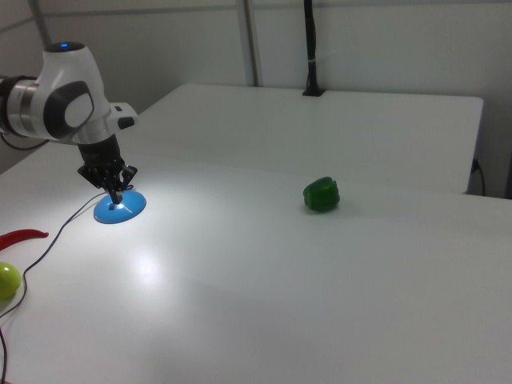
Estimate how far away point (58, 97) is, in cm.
78.7
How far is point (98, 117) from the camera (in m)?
0.901
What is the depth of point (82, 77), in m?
0.840
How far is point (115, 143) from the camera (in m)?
0.969
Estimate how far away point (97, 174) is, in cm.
100.4
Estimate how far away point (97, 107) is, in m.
0.893
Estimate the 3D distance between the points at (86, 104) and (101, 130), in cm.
8.7
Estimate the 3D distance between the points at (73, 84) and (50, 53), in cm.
6.5
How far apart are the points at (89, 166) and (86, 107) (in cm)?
20.0
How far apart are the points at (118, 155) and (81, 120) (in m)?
0.162
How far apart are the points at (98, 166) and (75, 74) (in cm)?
22.6
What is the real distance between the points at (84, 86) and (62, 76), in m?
0.039
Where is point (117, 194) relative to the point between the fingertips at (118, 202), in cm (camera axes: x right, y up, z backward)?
0.6, 1.8, 2.6
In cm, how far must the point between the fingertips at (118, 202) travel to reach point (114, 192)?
4.0
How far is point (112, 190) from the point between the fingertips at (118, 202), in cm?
4.4
